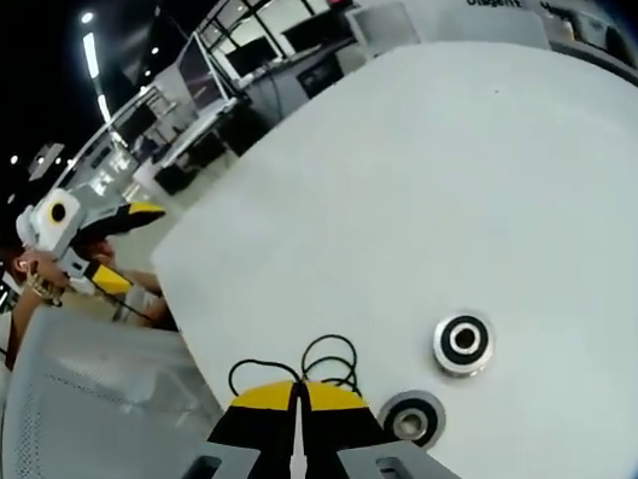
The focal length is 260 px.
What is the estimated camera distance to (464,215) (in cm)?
20.4

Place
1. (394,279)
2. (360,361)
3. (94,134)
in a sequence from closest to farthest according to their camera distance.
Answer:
(360,361) → (394,279) → (94,134)

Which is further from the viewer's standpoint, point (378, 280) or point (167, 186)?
point (167, 186)

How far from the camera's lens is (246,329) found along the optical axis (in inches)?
8.89

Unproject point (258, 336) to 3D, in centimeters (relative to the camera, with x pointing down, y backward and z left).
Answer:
(8.8, -21.6, 5.4)

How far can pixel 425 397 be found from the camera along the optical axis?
0.377 feet

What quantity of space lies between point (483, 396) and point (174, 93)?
5712 millimetres

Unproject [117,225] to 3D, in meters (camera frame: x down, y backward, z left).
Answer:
(-0.022, -0.233, 0.237)

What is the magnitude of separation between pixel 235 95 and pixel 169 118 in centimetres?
404.6

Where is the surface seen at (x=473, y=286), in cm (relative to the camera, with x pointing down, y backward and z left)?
(3.2, -16.2, -11.5)

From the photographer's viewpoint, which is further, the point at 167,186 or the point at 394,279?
the point at 167,186

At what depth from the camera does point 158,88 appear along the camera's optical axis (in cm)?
370.9

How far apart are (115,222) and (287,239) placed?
0.698 ft

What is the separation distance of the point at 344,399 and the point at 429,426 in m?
0.069

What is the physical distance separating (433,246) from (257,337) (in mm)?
174

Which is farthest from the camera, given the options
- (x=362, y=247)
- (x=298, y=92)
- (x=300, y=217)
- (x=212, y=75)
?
(x=298, y=92)

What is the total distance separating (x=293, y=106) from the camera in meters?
2.041

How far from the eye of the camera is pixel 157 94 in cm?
377.9

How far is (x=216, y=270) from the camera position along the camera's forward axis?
0.310 metres

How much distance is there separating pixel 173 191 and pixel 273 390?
4.091 meters

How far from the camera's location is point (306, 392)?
8.8 centimetres

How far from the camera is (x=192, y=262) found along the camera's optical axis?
1.162 ft

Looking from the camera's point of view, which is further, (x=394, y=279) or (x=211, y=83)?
(x=211, y=83)
